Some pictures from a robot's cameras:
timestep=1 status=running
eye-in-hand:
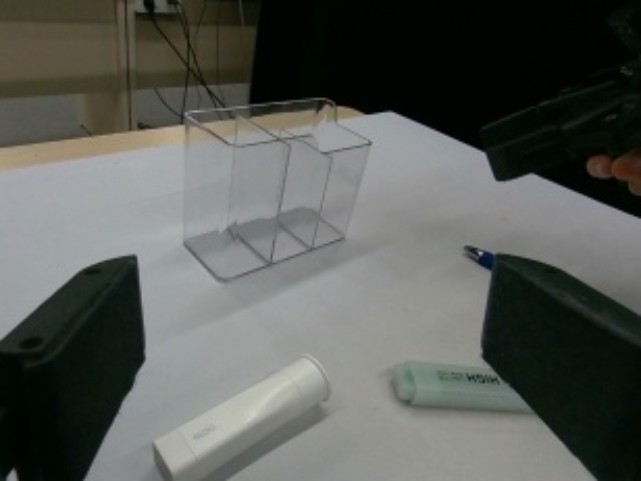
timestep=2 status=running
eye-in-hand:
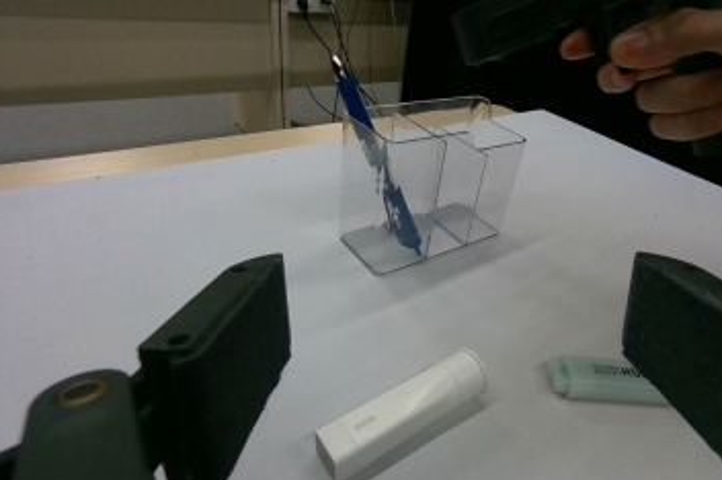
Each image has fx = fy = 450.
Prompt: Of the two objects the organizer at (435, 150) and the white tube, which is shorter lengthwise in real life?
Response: The white tube

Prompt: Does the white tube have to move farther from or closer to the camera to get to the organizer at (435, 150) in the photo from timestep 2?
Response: Farther

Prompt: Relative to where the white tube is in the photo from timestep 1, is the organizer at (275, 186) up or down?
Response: Up

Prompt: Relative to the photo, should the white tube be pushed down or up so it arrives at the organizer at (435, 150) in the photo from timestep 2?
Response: Up

